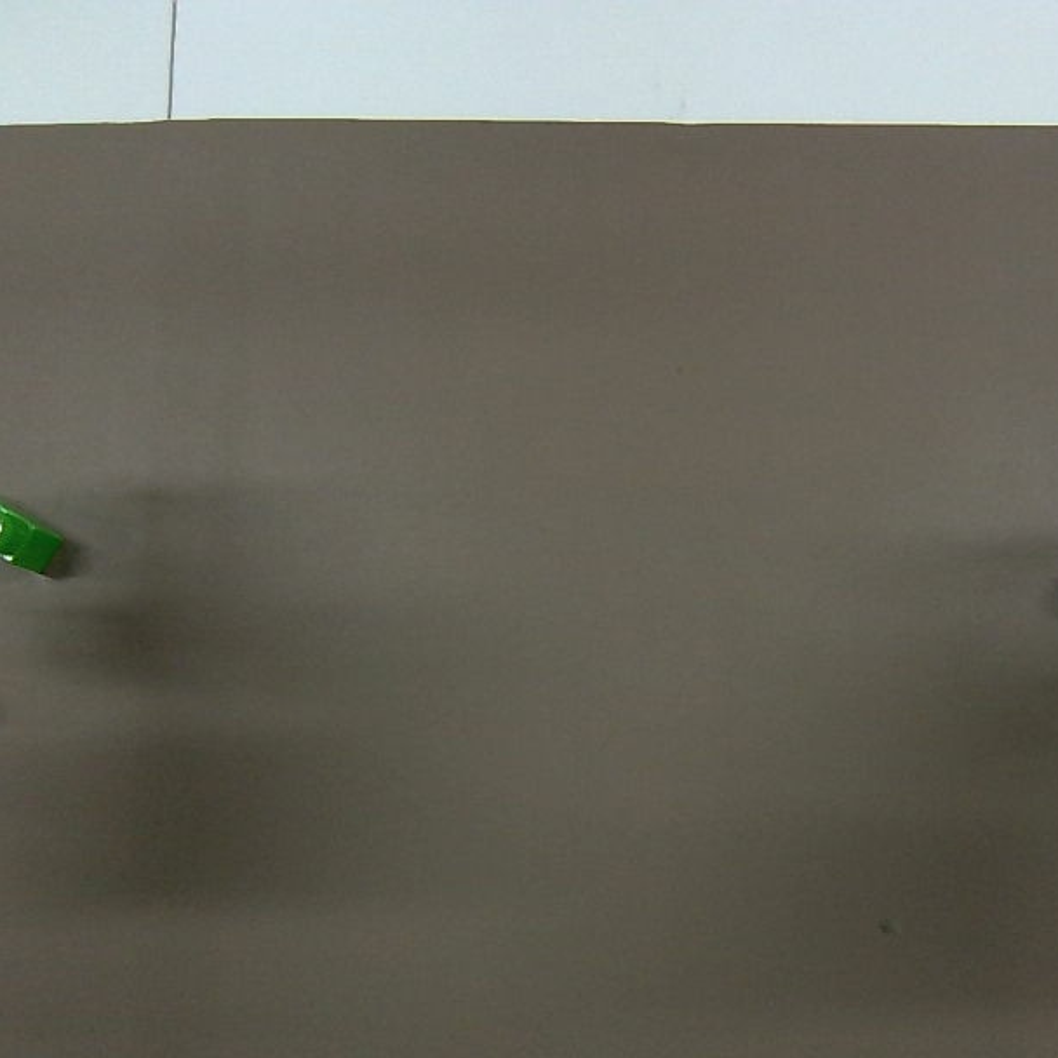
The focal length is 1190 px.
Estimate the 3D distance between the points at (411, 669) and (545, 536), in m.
0.135
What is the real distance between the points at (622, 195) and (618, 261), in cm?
5.1
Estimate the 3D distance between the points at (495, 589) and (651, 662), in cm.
12.4
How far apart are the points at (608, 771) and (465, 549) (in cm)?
19.1
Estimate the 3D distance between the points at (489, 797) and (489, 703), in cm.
6.6
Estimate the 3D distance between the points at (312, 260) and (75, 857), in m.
0.464
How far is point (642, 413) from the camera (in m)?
0.880
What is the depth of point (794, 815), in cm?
84.3
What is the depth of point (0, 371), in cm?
87.9
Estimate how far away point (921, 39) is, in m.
0.913
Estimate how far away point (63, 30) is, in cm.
91.5
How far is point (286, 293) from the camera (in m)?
0.887
